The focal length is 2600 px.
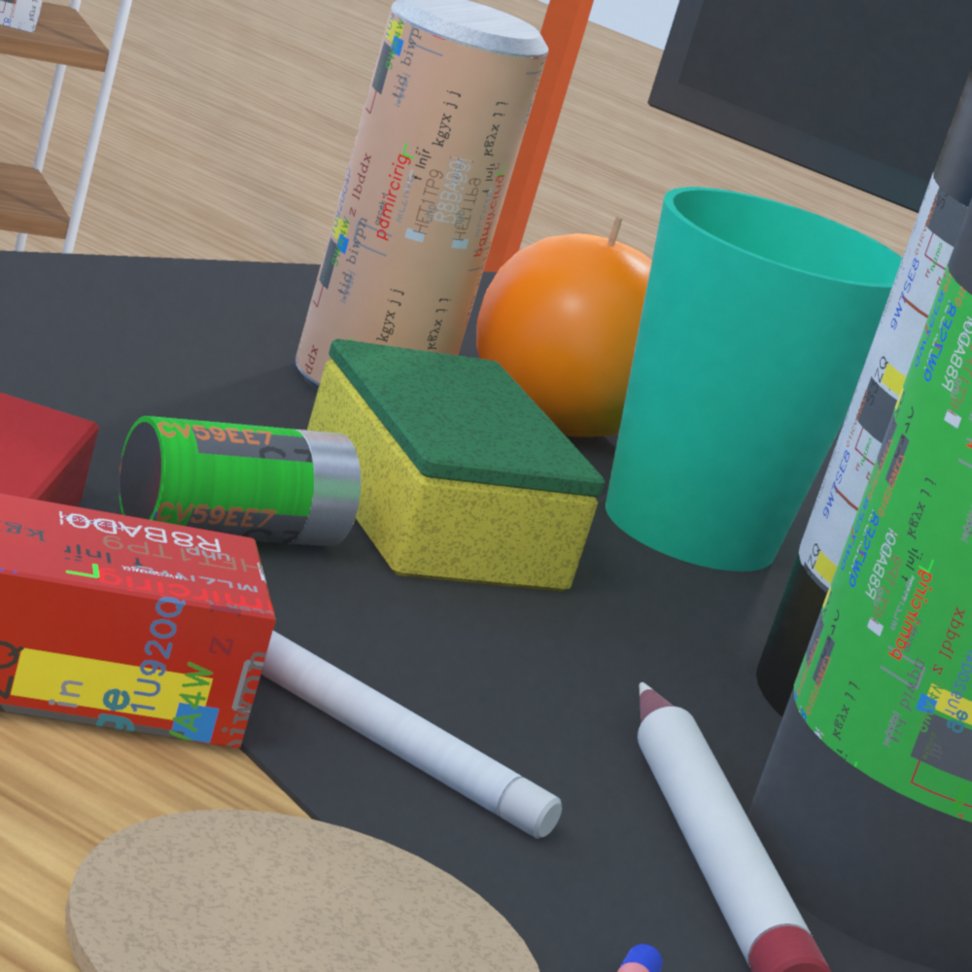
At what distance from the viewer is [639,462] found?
0.826m

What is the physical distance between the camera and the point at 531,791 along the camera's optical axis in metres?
0.627

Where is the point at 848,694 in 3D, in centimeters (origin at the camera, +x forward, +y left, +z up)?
(62.3, -8.7, -5.0)

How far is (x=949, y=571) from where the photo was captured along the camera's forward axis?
599 millimetres

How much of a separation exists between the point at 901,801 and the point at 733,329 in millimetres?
216

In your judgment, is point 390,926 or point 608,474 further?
point 608,474

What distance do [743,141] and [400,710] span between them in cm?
33.7

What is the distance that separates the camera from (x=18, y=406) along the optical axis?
0.719m

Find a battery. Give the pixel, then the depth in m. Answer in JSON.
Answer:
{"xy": [241, 479], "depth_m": 0.721}

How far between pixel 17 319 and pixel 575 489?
21.4 centimetres

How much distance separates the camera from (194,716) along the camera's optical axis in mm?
622

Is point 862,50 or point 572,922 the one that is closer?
point 572,922

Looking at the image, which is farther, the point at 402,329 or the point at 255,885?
the point at 402,329

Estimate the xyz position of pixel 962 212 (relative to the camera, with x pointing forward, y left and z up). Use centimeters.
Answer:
(68.4, -12.6, 7.2)

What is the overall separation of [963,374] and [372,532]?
0.226 metres

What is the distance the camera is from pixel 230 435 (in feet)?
2.382

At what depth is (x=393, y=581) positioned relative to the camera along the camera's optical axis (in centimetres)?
74.7

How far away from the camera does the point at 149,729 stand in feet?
2.038

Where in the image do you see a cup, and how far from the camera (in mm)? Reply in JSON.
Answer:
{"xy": [741, 372], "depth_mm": 796}
